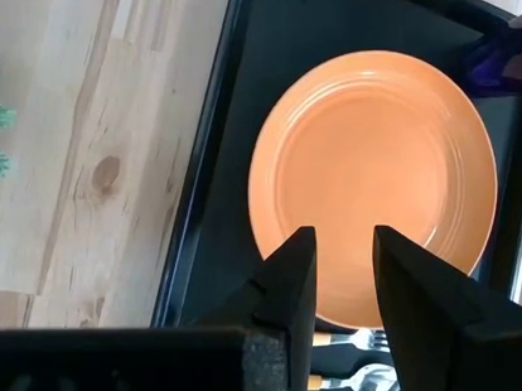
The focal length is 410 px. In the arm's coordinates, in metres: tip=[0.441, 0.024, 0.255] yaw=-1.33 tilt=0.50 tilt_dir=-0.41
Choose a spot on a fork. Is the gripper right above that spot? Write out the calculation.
Fork: pixel (368, 342)
Going straight down, the gripper lands at: (228, 202)
Gap right in the image ≈ 0.137 m
Gap up in the image ≈ -0.139 m
Image right, in the arm's axes = (cos(yaw), sin(yaw)) = (cos(-1.33), sin(-1.33)) = (0.238, -0.971)
Image up, in the arm's axes = (-sin(yaw), cos(yaw)) = (0.971, 0.238)
Move = gap right * image right + gap up * image up = 0.137 * (0.238, -0.971) + (-0.139) * (0.971, 0.238) = (-0.102, -0.166) m
Goal = tip + move = (0.441, 0.024) + (-0.102, -0.166) = (0.339, -0.142) m
Distance to move = sqrt((-0.102)^2 + (-0.166)^2) = 0.195 m
Lined up (within 0.02 m)? 0.195 >= 0.02, so no
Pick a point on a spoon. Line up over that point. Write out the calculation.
Spoon: pixel (368, 379)
Going straight down, the gripper lands at: (228, 202)
Gap right in the image ≈ 0.134 m
Gap up in the image ≈ -0.172 m
Image right, in the arm's axes = (cos(yaw), sin(yaw)) = (cos(-1.33), sin(-1.33)) = (0.238, -0.971)
Image up, in the arm's axes = (-sin(yaw), cos(yaw)) = (0.971, 0.238)
Move = gap right * image right + gap up * image up = 0.134 * (0.238, -0.971) + (-0.172) * (0.971, 0.238) = (-0.135, -0.171) m
Goal = tip + move = (0.441, 0.024) + (-0.135, -0.171) = (0.306, -0.147) m
Distance to move = sqrt((-0.135)^2 + (-0.171)^2) = 0.218 m
Lined up before the move (within 0.02 m)? 0.218 >= 0.02, so no
